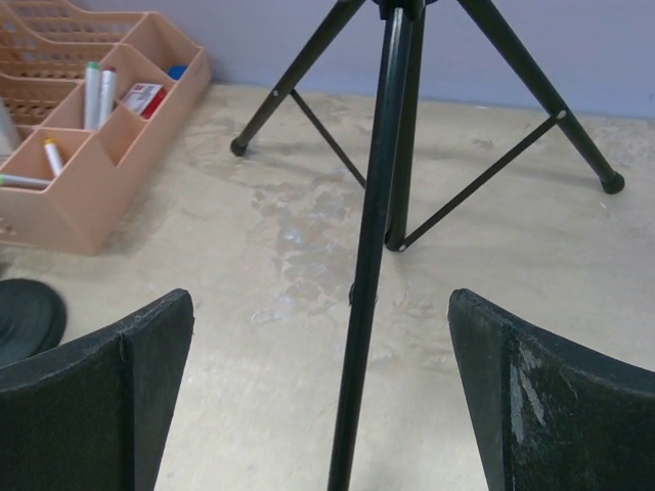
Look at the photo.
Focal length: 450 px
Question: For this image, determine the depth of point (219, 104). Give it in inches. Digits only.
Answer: 22.9

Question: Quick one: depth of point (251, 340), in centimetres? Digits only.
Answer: 36.5

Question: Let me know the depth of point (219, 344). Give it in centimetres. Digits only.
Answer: 36.5

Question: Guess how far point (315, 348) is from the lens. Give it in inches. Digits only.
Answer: 14.0

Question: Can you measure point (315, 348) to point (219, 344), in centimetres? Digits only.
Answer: 8.0

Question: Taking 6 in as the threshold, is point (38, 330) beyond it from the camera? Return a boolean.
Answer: True

